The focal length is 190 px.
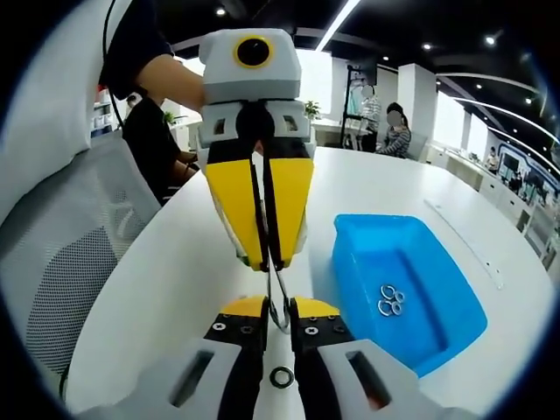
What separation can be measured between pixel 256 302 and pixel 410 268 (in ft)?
0.634

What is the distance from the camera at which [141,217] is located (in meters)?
0.254

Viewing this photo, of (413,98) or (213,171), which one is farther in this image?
(413,98)

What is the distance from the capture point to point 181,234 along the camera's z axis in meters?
0.229

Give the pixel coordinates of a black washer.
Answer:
[283, 378]

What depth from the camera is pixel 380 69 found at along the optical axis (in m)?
2.966

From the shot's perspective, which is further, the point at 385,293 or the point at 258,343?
the point at 385,293

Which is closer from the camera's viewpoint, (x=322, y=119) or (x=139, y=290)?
(x=139, y=290)

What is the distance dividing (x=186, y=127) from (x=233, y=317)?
4134 millimetres

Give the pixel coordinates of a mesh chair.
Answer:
(60,289)

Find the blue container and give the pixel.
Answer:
(437, 302)

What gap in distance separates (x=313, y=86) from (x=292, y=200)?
4.566 m

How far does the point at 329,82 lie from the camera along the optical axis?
11.209ft

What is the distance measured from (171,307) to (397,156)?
218.9cm

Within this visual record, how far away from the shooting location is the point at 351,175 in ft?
1.483

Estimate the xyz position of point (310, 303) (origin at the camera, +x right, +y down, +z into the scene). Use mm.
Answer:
(17, 51, 96)

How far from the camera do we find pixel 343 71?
322.6cm

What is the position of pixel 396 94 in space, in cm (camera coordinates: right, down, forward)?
(288.3, -297.9, 320.0)

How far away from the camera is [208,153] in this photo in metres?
0.085

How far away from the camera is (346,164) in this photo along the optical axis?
530 millimetres
